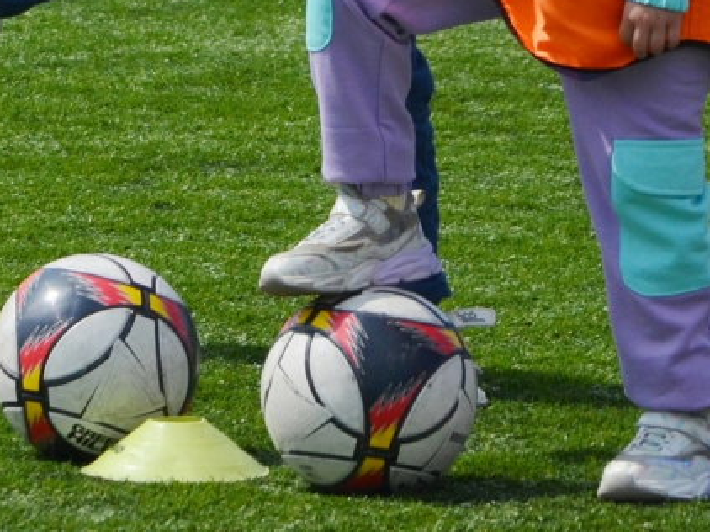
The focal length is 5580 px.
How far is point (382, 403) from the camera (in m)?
6.38
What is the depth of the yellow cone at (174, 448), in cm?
640.6
